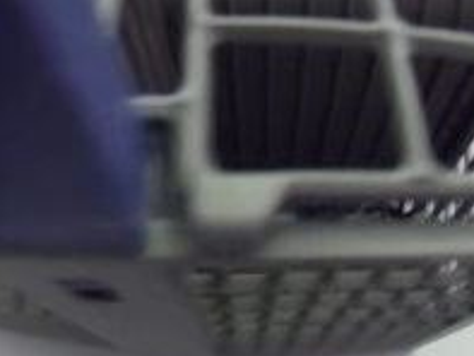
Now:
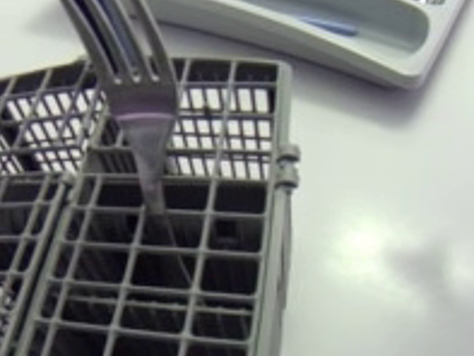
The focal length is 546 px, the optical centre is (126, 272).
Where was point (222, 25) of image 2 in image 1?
out of view
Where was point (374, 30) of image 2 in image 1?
out of view
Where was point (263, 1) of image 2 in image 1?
out of view
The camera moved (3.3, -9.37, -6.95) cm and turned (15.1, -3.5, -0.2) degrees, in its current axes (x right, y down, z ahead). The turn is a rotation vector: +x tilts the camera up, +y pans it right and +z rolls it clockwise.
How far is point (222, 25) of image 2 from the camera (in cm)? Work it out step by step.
Same point in image 1: out of view, so can't triangulate
Depth: about 38.3 cm
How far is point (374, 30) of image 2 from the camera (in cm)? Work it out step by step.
Same point in image 1: out of view, so can't triangulate
Depth: about 36.4 cm
